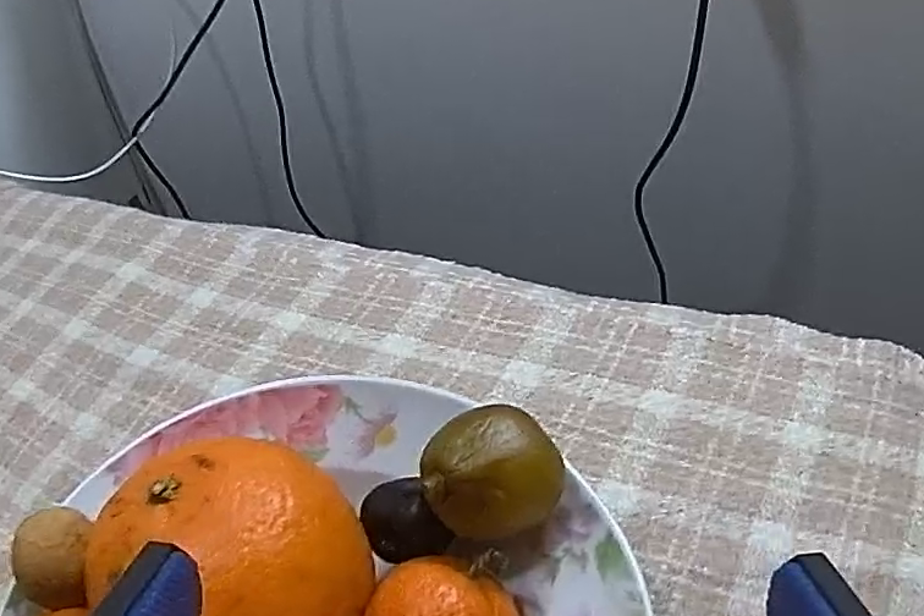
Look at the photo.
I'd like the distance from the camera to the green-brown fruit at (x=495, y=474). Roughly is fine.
~17 cm
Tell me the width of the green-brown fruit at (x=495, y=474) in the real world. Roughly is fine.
~3 cm
